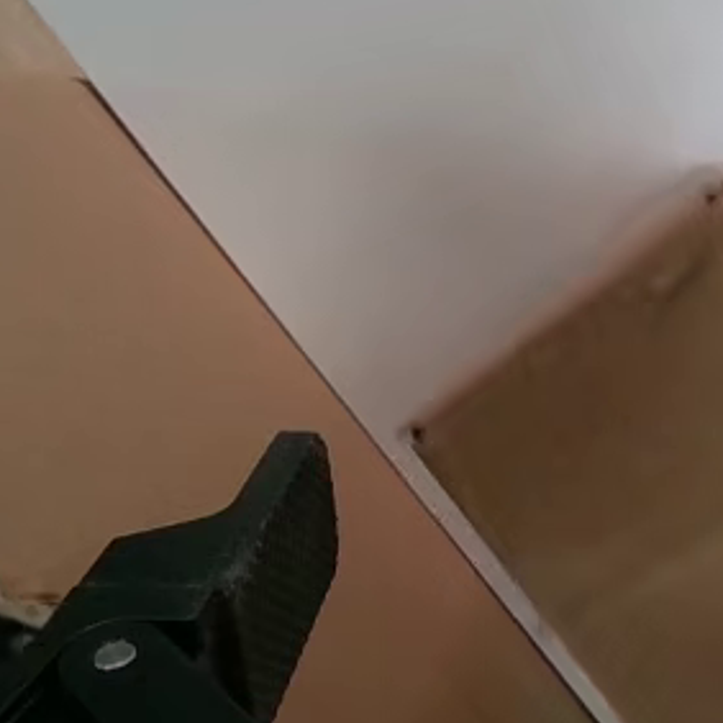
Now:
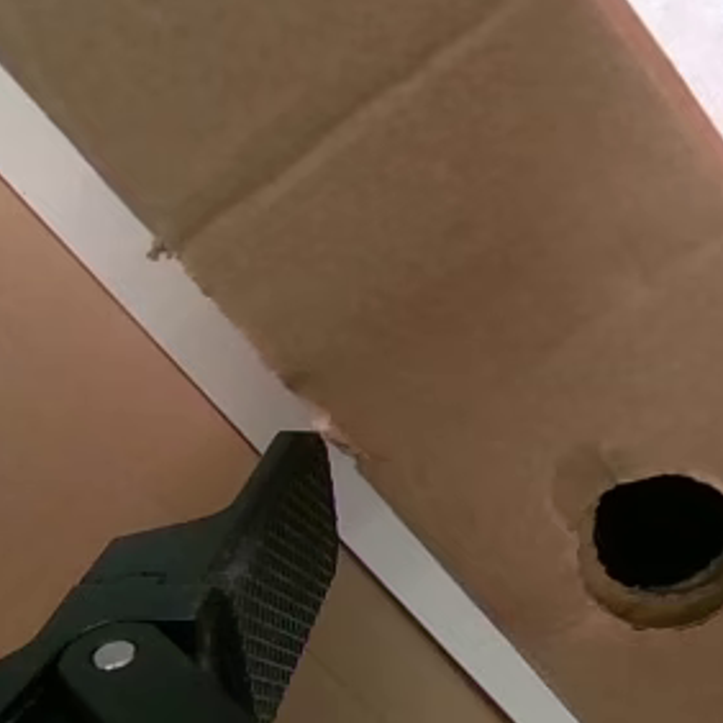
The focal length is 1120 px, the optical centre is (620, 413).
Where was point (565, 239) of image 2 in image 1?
out of view
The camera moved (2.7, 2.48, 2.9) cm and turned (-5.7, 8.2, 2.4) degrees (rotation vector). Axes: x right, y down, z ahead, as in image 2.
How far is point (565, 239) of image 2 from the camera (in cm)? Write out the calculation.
Match in image 1: out of view, so can't triangulate
Estimated depth ~ 11.9 cm
